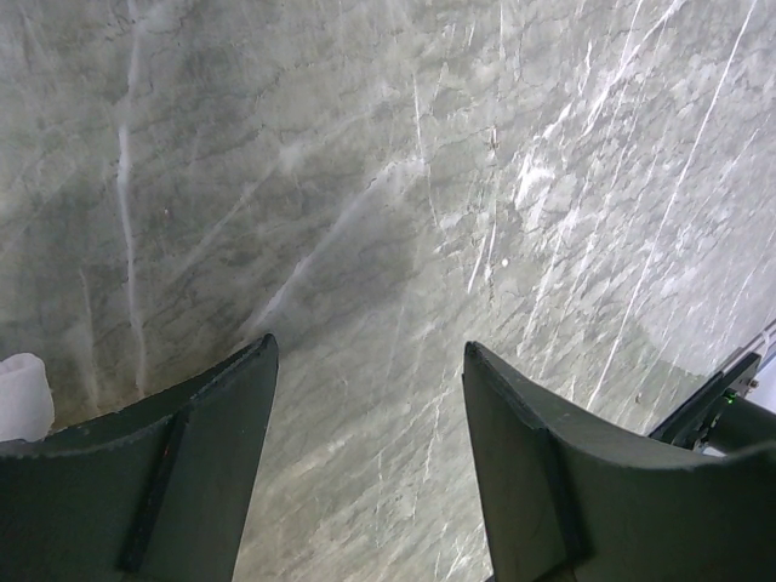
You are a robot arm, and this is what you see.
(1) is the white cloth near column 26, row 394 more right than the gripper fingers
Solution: No
